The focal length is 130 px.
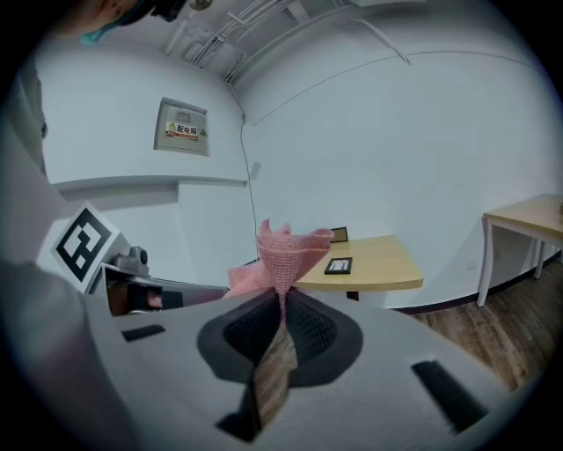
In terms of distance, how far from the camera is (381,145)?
0.727 metres

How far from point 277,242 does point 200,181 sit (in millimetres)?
1181

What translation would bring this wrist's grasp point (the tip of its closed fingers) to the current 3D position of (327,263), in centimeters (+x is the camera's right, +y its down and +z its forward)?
(24.8, 16.3, 55.9)

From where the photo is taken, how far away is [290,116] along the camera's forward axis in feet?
3.538

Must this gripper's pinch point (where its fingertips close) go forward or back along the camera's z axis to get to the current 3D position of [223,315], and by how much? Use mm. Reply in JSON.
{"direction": "back", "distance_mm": 50}

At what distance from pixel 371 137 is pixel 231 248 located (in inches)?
56.85

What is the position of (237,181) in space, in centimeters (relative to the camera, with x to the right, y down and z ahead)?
(-44.9, -41.8, 128.3)

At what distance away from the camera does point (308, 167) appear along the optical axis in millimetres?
1072

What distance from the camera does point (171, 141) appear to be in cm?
78.1

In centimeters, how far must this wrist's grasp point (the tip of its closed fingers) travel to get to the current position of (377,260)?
62.9

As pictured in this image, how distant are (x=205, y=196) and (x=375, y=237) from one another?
1.372m

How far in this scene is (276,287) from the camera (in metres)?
0.097

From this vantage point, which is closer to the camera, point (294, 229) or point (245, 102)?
point (294, 229)

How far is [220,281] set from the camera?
1006 millimetres

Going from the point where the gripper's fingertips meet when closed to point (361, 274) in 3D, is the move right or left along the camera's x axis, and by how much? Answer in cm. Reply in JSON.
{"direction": "right", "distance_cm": 32.7}

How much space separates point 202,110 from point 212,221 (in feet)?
3.787

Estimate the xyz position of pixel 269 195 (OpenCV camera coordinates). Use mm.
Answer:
(-128, -277, 1344)

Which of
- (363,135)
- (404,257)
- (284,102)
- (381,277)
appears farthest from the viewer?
(284,102)

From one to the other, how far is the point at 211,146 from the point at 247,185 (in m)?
0.536

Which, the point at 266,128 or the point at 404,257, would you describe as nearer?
the point at 404,257

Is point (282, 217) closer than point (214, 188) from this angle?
No

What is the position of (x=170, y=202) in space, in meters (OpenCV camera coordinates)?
(-0.848, -0.158, 0.827)

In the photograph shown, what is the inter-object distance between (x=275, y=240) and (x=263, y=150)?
146.4cm

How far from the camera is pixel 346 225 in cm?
96.2

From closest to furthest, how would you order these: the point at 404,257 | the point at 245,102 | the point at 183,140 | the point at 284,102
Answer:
the point at 404,257 < the point at 183,140 < the point at 284,102 < the point at 245,102

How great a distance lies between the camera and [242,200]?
4.345 ft

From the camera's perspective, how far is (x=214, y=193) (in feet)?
3.567
